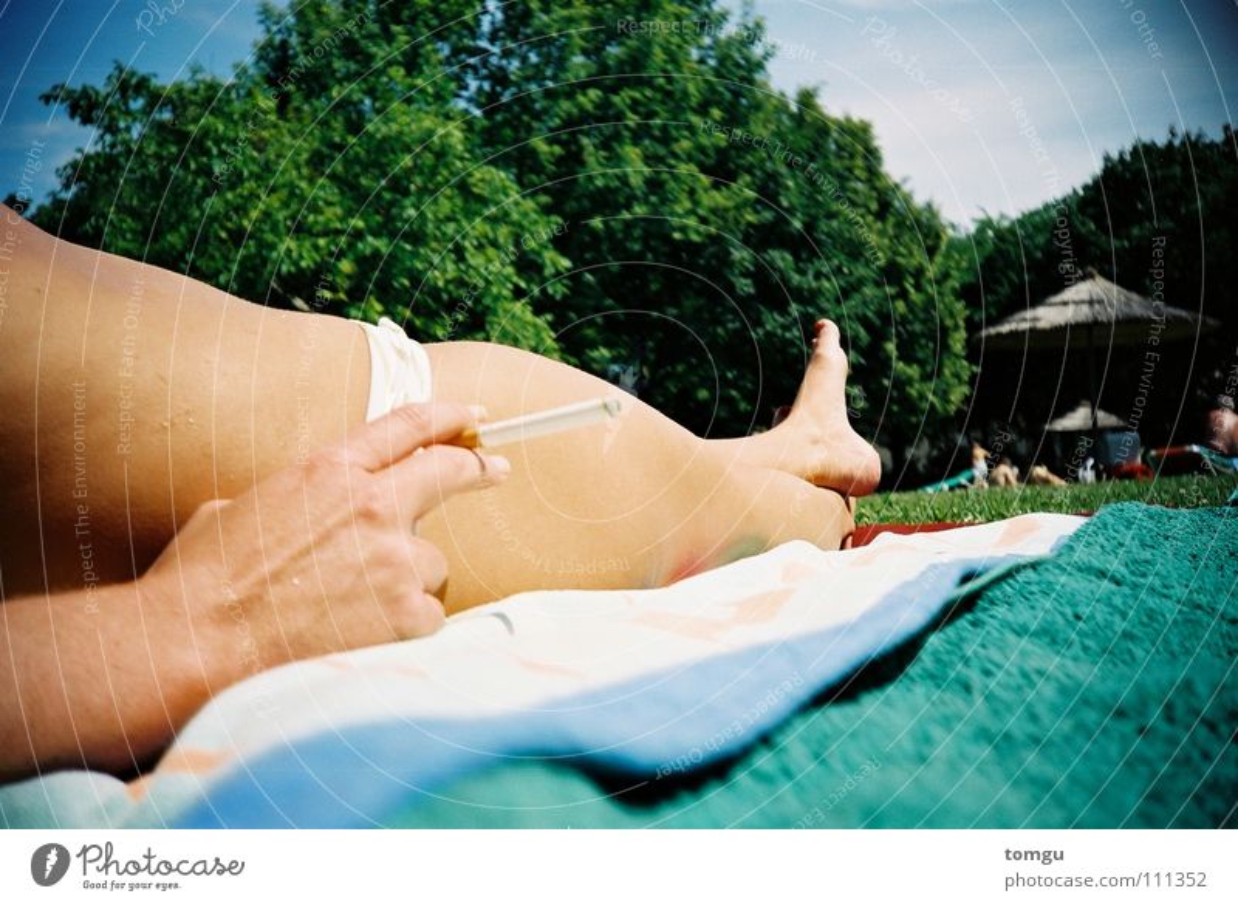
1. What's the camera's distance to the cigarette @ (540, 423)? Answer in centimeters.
I'd estimate 72.0 centimeters.
